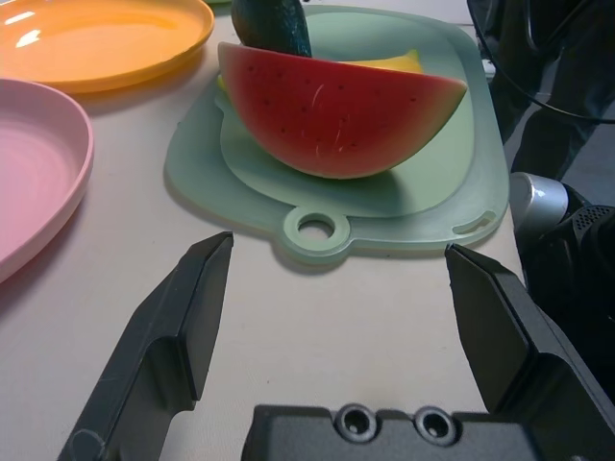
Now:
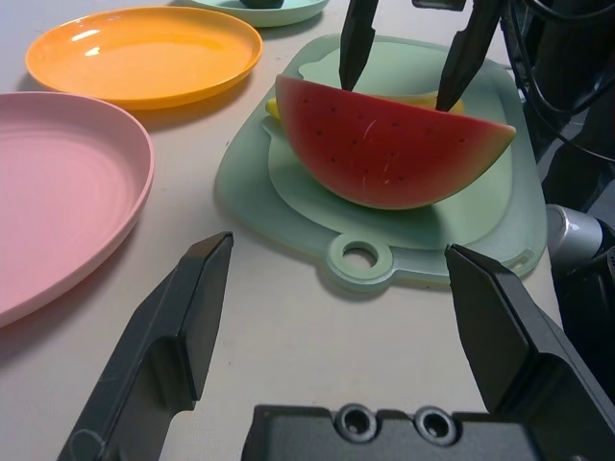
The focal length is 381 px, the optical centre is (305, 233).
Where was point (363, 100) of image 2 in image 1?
[308, 63]
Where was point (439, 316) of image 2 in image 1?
[400, 284]
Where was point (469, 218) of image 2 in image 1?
[429, 183]
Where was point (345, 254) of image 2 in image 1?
[301, 227]
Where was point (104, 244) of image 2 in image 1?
[36, 232]
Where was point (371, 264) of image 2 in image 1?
[328, 236]
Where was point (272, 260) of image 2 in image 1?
hidden
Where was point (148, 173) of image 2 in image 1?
[87, 153]
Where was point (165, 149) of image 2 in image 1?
[113, 132]
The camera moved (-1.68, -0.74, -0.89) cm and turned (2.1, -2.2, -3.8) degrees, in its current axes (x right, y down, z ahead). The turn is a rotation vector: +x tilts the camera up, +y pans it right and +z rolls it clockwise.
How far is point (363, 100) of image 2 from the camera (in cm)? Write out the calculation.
Same point in image 1: (308, 63)
Lens distortion: small
Without the rotation = (308, 63) rotated by (-2.1, 2.2, 3.8) degrees = (333, 80)
Shift in x = 333 - 363 = -30 px
Pixels from centre = 333 - 305 = 28 px
Depth = (focal length * move right - pixels from centre * move ahead) / shift = (381 * (-1.68) - 28 * (-0.89)) / (-30) = (-640.08 - (-24.92)) / (-30) = -615.16 / (-30) = 20.5 cm
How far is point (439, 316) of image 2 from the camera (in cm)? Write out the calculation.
Same point in image 1: (400, 284)
Lens distortion: small
Without the rotation = (400, 284) rotated by (-2.1, 2.2, 3.8) degrees = (412, 306)
Shift in x = 412 - 439 = -27 px
Pixels from centre = 412 - 305 = 107 px
Depth = (focal length * move right - pixels from centre * move ahead) / shift = (381 * (-1.68) - 107 * (-0.89)) / (-27) = (-640.08 - (-95.23)) / (-27) = -544.85 / (-27) = 20.2 cm
